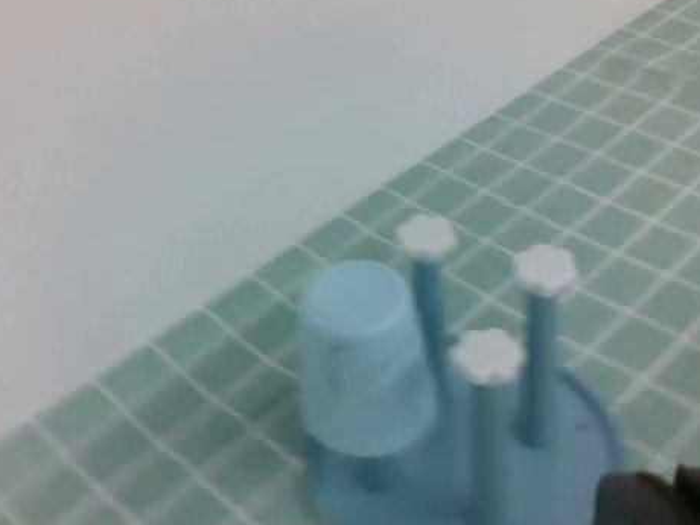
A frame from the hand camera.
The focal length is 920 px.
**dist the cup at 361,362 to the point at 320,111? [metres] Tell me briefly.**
Measured in 3D, the distance from the cup at 361,362 to the point at 320,111 is 0.259 metres.

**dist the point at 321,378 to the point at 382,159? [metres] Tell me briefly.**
Measured in 3D, the distance from the point at 321,378 to the point at 382,159 is 0.310 metres.

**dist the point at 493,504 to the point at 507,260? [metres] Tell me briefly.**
Measured in 3D, the distance from the point at 493,504 to the point at 507,260 is 0.233 metres.

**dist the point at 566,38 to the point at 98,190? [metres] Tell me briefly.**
Measured in 3D, the distance from the point at 566,38 to the point at 98,190 is 0.487 metres.

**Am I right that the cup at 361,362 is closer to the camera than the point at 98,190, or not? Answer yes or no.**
Yes

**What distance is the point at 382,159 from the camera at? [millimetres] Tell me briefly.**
From the viewpoint of this photo, the point at 382,159 is 739 millimetres away.

